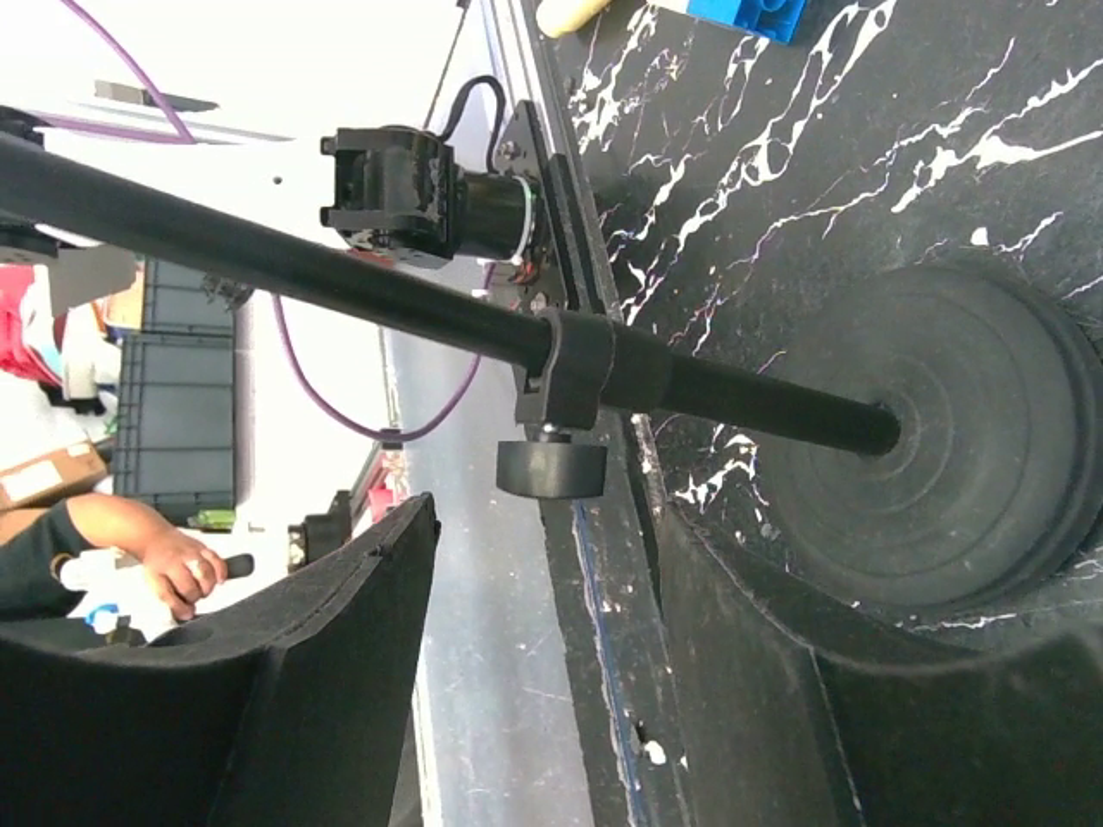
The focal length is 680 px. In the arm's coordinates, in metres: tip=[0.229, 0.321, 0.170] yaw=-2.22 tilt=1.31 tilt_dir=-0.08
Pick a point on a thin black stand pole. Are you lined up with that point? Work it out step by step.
Thin black stand pole: pixel (52, 190)
Where the gripper would land if lowered vertically: (921, 502)
Error right in the picture ≈ 0.006 m (measured parallel to the ground, though from here the point appears left of the landing spot)
Error up in the picture ≈ 0.053 m
Picture right, in the arm's axes = (cos(yaw), sin(yaw)) = (cos(-2.22), sin(-2.22)) = (-0.605, -0.797)
Picture up, in the arm's axes = (-sin(yaw), cos(yaw)) = (0.797, -0.605)
Move = error right × picture right + error up × picture up = 0.006 × (-0.605, -0.797) + 0.053 × (0.797, -0.605) = (0.039, -0.037) m
Target = tip + move = (0.229, 0.321) + (0.039, -0.037) = (0.268, 0.284) m
Distance to move = √(0.039² + (-0.037)²) = 0.054 m
Lined up (within 0.02 m)? 0.054 ≥ 0.02, so no
